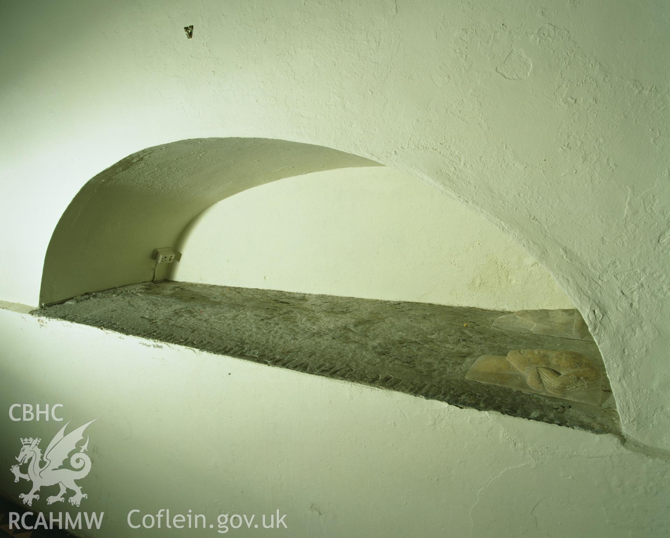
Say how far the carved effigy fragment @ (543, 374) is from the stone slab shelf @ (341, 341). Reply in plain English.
The estimated distance from the stone slab shelf @ (341, 341) to the carved effigy fragment @ (543, 374) is 0.55 m.
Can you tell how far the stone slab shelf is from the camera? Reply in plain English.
Relative to the camera, the stone slab shelf sits at a depth of 1.53 m.
